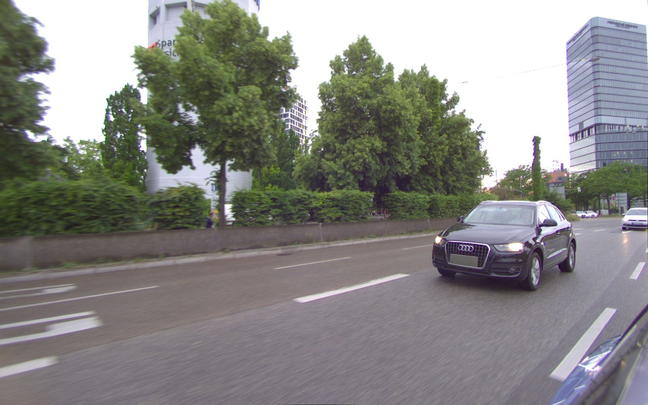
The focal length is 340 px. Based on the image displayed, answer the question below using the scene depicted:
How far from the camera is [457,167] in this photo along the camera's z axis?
27.3 meters

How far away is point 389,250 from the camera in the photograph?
39.6 feet

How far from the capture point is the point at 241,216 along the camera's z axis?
1334cm

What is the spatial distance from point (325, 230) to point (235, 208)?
4.31 metres

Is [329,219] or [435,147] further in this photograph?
[435,147]

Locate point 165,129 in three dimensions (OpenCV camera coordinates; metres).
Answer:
(-6.37, -2.76, 13.81)

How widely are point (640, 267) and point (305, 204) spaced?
11.5m

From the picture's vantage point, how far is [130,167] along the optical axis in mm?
39888

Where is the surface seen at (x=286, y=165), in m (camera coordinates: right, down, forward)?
(-4.55, -4.37, 45.74)

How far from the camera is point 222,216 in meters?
15.7

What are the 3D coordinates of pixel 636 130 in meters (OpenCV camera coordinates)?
(38.55, -8.04, 40.81)

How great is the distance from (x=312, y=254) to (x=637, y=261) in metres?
9.08

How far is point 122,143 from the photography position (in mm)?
40116

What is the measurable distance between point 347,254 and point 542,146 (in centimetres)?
4974

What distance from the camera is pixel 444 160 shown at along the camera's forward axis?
26.2 m

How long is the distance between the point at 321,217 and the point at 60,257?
420 inches

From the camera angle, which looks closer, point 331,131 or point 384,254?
point 384,254

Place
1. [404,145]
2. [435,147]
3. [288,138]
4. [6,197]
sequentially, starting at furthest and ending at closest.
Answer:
[288,138] → [435,147] → [404,145] → [6,197]

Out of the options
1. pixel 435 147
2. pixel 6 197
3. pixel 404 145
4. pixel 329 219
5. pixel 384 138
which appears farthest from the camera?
pixel 435 147

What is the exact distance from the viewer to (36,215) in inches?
358

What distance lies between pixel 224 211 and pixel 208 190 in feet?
10.6

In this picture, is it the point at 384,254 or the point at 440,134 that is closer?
the point at 384,254

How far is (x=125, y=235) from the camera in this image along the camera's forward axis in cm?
997
